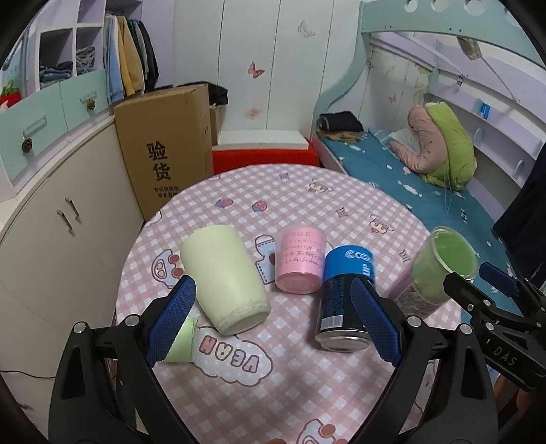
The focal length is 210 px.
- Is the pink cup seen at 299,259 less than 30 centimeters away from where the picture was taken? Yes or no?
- Yes
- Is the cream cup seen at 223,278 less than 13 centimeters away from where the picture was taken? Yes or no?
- No
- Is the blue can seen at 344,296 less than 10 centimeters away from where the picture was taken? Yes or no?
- No
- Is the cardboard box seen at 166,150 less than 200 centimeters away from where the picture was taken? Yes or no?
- Yes
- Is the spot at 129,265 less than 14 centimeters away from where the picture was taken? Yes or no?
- No
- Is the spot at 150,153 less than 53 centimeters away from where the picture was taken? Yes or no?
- No
